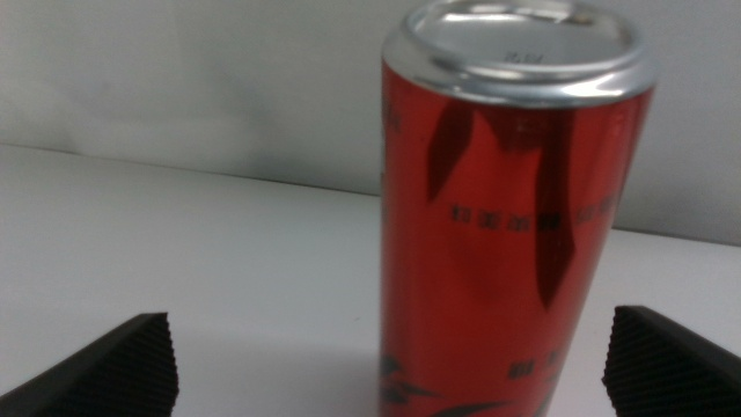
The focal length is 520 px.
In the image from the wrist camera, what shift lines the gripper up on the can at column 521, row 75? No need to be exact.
Right: 3 cm; up: 6 cm
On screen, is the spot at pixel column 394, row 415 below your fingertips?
Yes
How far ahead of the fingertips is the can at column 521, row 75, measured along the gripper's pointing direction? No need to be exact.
~2 cm
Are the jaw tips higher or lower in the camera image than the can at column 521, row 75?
Lower
